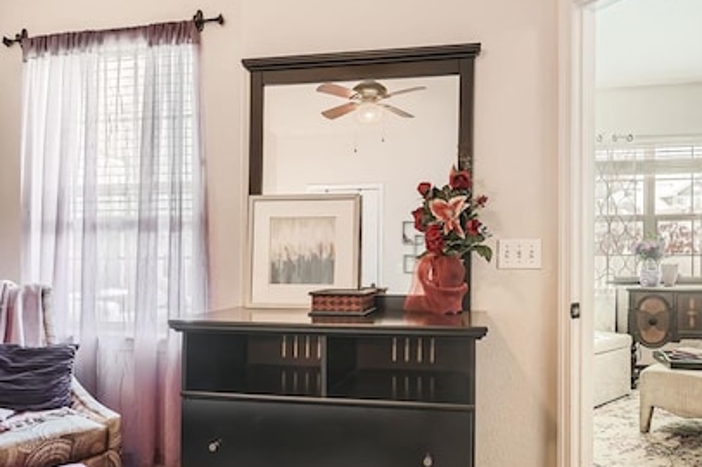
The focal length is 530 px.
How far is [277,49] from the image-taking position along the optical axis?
2407mm

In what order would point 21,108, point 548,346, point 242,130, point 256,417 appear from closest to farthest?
point 256,417
point 548,346
point 242,130
point 21,108

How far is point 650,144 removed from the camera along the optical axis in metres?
4.95

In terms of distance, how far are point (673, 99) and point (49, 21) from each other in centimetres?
498

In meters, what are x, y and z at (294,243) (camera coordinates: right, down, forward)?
(-0.23, 0.04, 2.23)

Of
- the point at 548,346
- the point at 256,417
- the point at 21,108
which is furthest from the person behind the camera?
the point at 21,108

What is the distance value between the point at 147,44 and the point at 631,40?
3447 mm

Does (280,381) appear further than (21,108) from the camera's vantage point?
No

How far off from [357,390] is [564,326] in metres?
0.83

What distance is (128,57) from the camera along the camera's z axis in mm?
2826

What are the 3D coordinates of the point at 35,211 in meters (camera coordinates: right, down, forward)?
(-1.61, -0.10, 2.88)

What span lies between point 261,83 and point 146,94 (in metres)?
0.73

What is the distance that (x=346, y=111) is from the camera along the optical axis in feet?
7.49

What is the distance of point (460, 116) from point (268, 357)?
124 cm

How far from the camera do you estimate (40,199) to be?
2.88 meters

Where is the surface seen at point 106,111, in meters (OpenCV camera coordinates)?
(-1.21, -0.60, 2.82)

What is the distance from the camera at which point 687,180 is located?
4.85 meters

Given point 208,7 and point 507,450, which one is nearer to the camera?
point 507,450

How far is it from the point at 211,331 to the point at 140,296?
1.09 metres

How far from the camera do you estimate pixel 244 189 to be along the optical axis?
2.37 m

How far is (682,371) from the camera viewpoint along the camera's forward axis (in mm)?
3081

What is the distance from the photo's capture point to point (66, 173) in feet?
9.31

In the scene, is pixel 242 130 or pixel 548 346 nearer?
pixel 548 346
